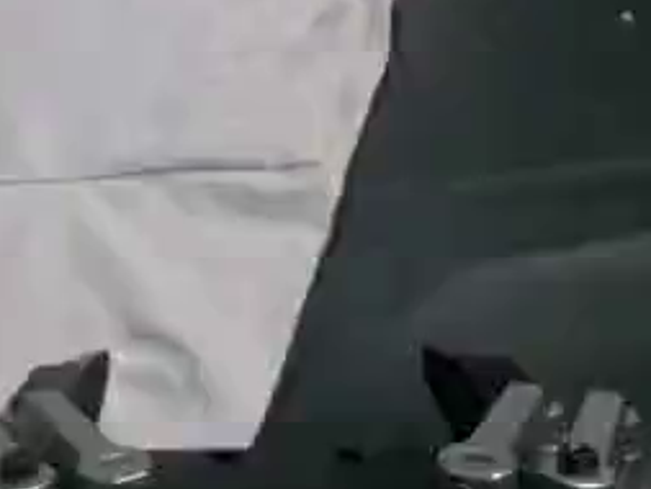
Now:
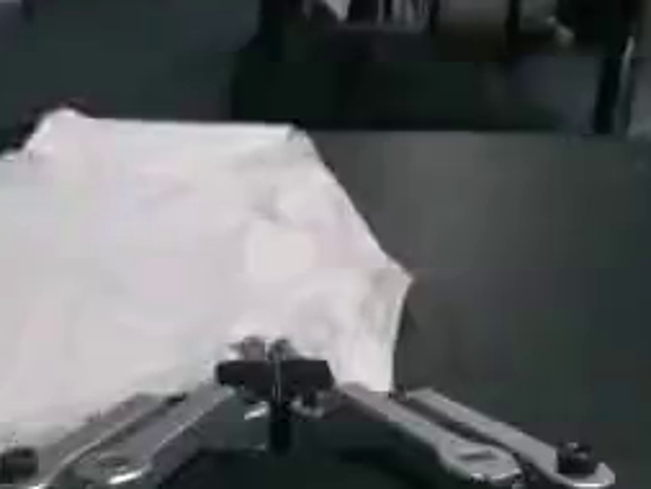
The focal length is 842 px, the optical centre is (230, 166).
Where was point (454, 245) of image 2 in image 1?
out of view
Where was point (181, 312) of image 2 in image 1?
out of view
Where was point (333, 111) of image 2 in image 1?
out of view
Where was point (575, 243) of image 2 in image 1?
out of view
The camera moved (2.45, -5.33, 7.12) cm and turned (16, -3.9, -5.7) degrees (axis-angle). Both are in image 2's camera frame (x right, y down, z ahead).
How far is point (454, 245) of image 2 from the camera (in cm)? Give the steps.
In image 1: out of view, so can't triangulate
Estimated depth ~ 46.5 cm
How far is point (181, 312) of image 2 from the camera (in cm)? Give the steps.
In image 1: out of view, so can't triangulate
Estimated depth ~ 40.7 cm
